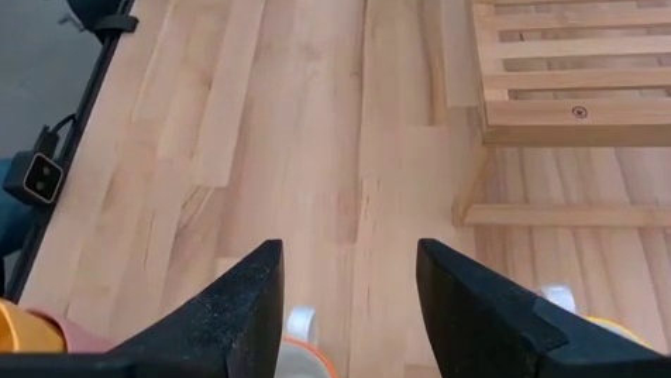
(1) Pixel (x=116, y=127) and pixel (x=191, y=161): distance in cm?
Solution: 11.3
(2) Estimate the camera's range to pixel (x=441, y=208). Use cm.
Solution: 45.3
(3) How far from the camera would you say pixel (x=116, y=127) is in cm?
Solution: 52.9
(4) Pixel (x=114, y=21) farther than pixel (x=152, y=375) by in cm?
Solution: 57.1
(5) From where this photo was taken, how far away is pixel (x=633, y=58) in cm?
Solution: 31.3
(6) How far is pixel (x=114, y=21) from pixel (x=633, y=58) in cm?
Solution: 60.1
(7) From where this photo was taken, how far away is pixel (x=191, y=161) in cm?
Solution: 49.9
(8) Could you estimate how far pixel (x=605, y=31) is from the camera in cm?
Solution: 33.0
